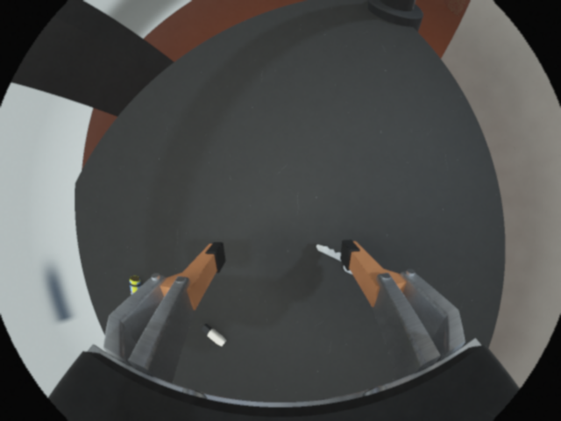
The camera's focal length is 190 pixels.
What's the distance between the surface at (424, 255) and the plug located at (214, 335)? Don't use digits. Twenty-six centimetres.
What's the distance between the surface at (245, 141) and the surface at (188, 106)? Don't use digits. Twelve centimetres.
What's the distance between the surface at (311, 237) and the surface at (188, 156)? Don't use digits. Eighteen centimetres.
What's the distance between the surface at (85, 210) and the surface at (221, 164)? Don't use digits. Fifty-seven centimetres.
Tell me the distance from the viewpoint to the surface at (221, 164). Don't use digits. Nineteen centimetres.
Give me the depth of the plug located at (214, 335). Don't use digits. Nineteen centimetres.
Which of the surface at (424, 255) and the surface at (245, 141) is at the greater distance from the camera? The surface at (245, 141).
